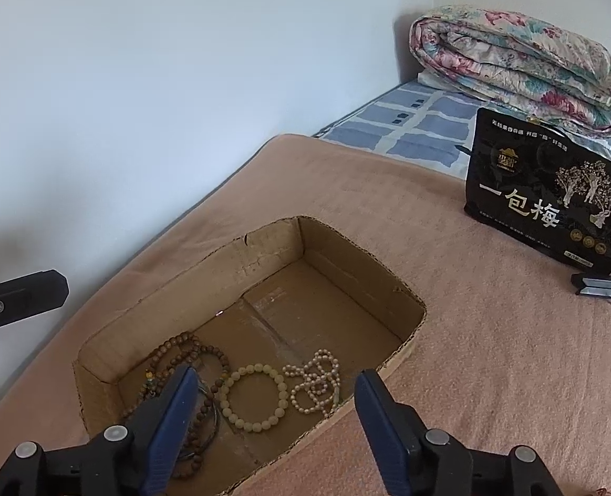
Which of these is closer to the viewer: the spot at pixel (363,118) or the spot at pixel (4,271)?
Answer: the spot at pixel (4,271)
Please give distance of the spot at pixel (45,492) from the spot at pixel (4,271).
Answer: 36.1 centimetres
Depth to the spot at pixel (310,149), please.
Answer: 54.1 centimetres
